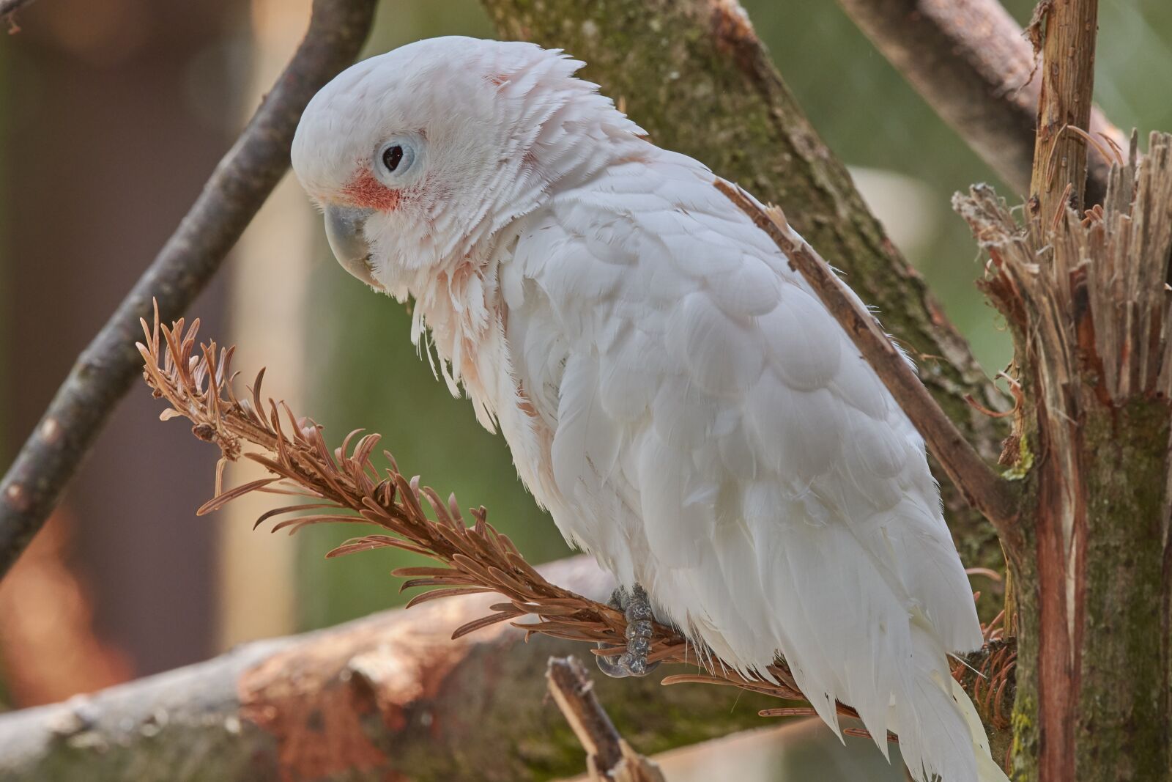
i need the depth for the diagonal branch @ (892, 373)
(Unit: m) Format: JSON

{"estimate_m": 0.421}

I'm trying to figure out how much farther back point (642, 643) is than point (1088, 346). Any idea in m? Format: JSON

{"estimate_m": 0.126}

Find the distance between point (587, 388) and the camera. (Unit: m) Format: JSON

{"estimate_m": 0.543}

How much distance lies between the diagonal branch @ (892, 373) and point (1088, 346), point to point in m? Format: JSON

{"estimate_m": 0.054}

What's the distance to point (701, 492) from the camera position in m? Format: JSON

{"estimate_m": 0.521}

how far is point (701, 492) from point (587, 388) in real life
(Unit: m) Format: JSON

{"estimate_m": 0.058}

